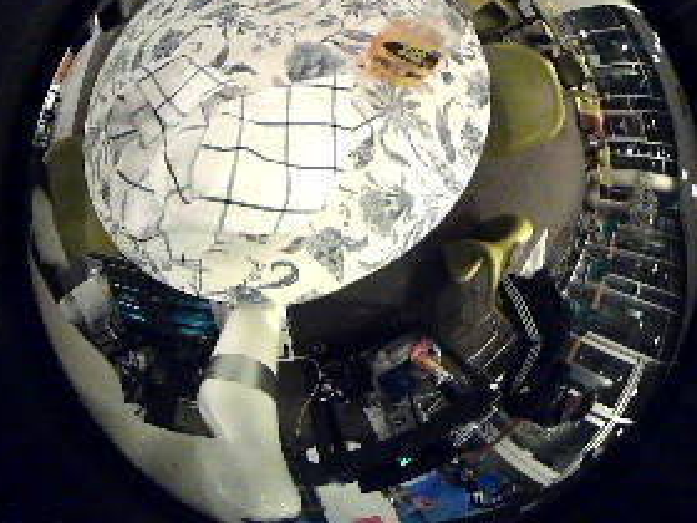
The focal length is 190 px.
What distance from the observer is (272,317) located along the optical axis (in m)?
0.326

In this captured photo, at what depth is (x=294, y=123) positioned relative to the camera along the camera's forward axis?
0.177 metres

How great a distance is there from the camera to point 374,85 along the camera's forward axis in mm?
192

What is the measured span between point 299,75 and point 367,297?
3.962 feet

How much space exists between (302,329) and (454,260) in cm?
118.7

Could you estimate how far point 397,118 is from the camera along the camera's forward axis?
0.713 feet

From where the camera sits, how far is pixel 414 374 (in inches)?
46.32

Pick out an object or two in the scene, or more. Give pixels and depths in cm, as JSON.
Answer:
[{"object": "orange label", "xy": [402, 56], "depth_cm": 13.0}, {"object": "round bench", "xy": [354, 200], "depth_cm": 25.0}, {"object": "white cloth", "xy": [277, 145], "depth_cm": 17.7}]

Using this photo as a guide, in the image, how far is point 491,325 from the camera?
5.526ft

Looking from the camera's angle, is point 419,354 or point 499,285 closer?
point 499,285

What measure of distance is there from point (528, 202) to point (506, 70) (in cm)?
185.2

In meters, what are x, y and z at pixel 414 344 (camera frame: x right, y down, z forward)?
(0.410, 0.559, 1.162)

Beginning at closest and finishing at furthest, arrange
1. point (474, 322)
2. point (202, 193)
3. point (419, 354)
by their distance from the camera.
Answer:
point (202, 193), point (419, 354), point (474, 322)

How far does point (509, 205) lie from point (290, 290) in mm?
1998

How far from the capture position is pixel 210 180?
0.427ft

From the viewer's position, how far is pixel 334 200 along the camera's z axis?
0.799 feet

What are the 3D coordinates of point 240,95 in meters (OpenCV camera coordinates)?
(-0.140, -0.186, 0.150)

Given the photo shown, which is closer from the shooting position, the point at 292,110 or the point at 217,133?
the point at 217,133
